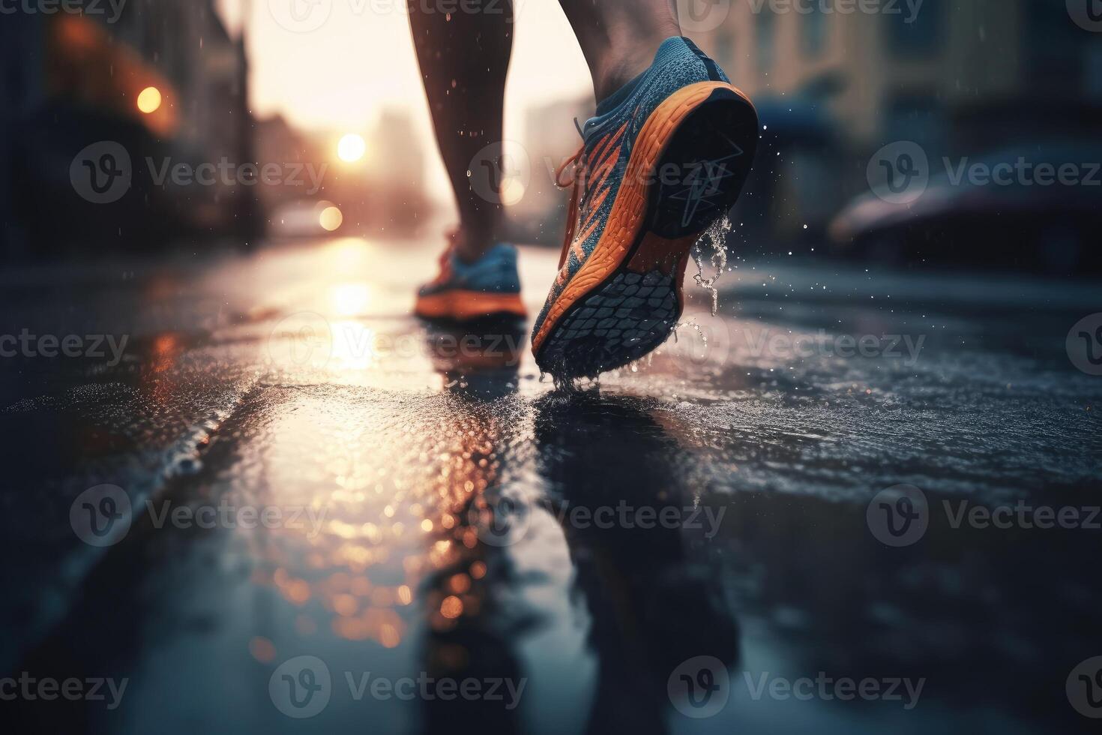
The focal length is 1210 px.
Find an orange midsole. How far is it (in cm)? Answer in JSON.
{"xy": [630, 199], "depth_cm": 85.8}
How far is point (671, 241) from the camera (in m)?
0.869
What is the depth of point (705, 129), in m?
0.837
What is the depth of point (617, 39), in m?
0.929
